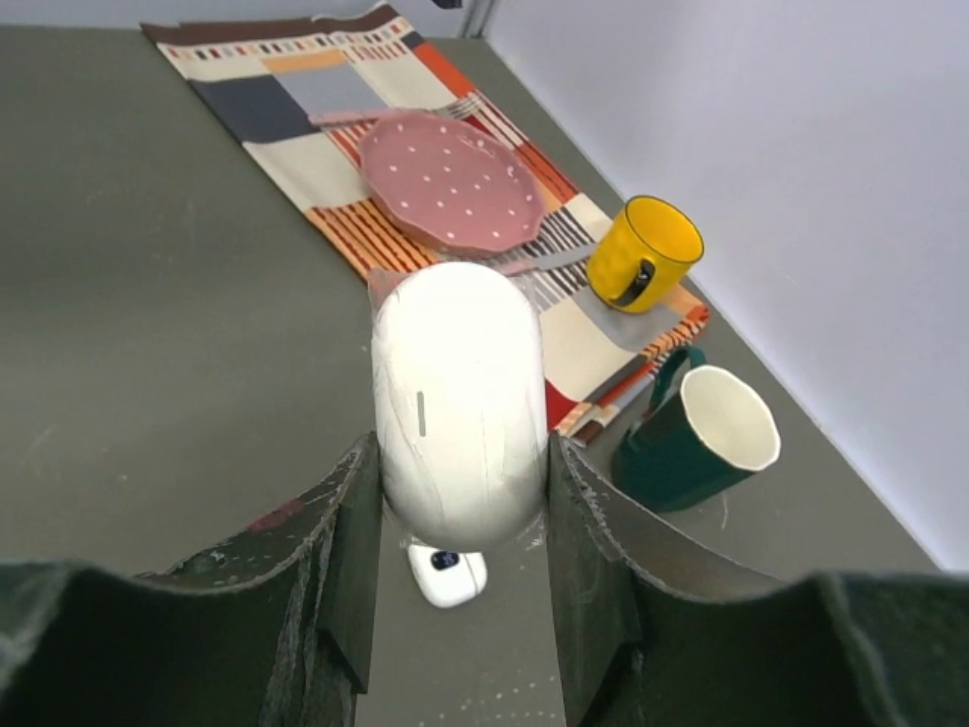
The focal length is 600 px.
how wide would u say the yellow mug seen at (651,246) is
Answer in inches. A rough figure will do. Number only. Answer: 3
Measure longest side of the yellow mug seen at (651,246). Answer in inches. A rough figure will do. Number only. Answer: 5
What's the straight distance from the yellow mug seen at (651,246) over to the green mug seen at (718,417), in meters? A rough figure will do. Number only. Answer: 0.17
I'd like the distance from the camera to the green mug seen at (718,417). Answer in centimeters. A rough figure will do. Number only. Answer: 45
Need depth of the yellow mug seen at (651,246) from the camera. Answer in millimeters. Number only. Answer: 537
